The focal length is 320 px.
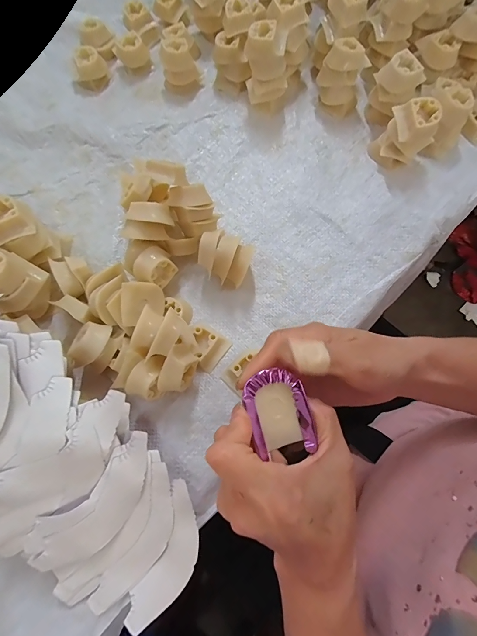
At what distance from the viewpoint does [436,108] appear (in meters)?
0.317

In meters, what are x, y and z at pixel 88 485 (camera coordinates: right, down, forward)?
(-0.115, 0.129, 0.245)

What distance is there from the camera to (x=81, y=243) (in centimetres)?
36.1

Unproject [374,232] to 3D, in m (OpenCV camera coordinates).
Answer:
(0.148, -0.093, 0.345)

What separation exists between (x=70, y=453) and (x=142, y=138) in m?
0.357

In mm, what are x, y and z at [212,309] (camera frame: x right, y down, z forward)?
(-27, -8, 331)

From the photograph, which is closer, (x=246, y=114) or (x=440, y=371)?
(x=440, y=371)

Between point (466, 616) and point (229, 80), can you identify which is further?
point (229, 80)

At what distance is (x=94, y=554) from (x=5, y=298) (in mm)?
217

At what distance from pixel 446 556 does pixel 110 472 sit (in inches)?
9.27

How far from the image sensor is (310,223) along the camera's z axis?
35.4cm

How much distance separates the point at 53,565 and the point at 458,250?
1330mm

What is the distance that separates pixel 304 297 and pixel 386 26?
0.323 meters

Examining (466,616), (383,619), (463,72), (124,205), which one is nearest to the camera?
(466,616)

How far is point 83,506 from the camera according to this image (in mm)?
240

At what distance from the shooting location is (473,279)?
1.064 m

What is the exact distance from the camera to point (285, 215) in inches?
14.14

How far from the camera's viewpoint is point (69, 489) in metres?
0.241

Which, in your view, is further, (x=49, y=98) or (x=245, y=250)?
(x=49, y=98)

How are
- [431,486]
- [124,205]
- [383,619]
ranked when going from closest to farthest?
[383,619]
[431,486]
[124,205]

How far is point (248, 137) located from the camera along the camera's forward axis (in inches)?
15.37

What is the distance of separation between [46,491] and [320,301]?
0.286m

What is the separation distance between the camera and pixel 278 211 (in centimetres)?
36.1
